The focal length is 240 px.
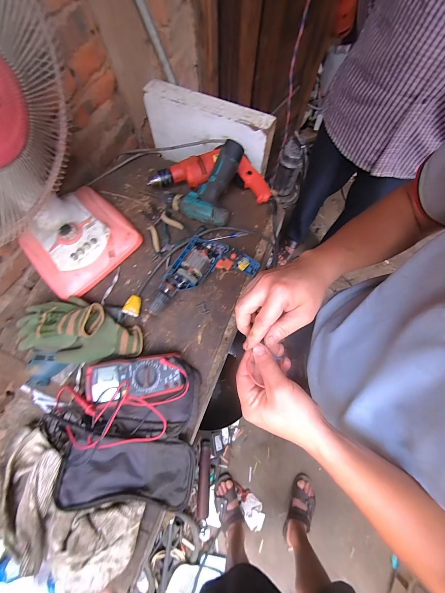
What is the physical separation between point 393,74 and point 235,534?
4.940ft

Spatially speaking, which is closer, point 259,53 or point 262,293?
point 262,293

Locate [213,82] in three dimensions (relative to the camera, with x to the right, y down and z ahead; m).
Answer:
(-0.031, -0.726, 0.824)

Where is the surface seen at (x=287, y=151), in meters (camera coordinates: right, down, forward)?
(0.331, -0.735, 1.235)

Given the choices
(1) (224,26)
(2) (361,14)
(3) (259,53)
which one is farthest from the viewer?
(3) (259,53)

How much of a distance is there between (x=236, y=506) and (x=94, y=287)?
1.158 m

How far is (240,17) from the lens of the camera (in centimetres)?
73.7

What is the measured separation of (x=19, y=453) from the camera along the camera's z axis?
0.455 metres

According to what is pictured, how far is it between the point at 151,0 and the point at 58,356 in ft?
2.790

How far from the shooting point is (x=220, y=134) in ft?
2.154

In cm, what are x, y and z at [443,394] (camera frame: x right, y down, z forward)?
(19.1, 8.4, 21.0)

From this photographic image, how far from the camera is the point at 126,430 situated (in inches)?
18.77

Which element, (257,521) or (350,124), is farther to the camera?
(257,521)

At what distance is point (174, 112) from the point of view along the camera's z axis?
638 millimetres

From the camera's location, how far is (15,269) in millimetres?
663

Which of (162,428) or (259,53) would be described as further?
(259,53)

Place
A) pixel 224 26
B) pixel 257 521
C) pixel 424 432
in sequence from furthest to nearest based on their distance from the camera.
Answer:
pixel 257 521, pixel 224 26, pixel 424 432

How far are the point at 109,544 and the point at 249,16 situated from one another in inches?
53.80

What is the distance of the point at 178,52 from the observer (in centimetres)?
69.7

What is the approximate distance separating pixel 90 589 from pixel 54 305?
50.4cm

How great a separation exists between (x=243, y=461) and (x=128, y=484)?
94.2 centimetres

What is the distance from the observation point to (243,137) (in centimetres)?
62.7

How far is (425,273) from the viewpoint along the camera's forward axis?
0.871 ft
